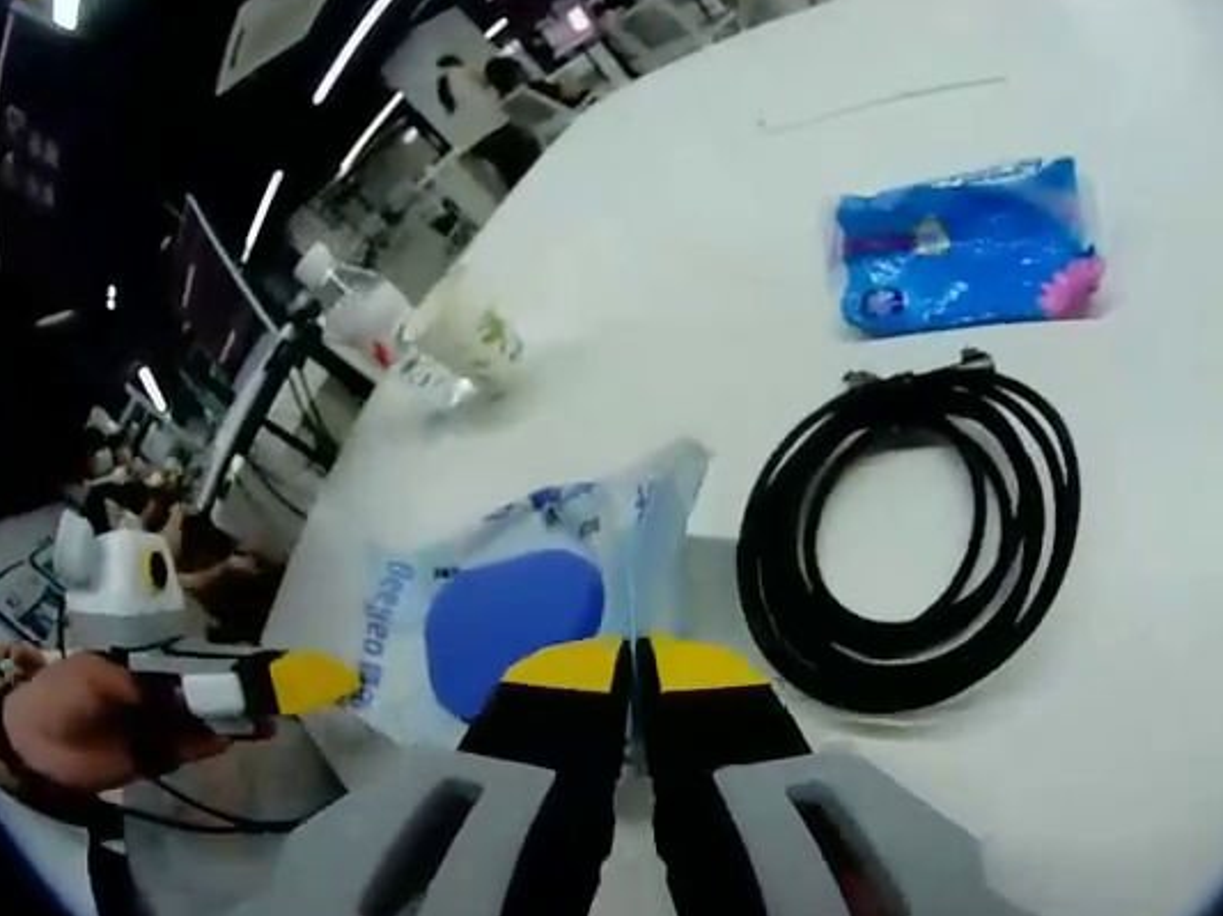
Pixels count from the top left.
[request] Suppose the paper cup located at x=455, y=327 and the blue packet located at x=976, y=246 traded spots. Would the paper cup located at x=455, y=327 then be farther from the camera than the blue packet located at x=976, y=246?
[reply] No.
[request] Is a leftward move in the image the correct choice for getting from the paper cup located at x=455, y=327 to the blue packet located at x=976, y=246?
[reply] No.
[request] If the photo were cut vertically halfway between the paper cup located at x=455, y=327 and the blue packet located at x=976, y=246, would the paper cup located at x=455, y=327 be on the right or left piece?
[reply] Left.
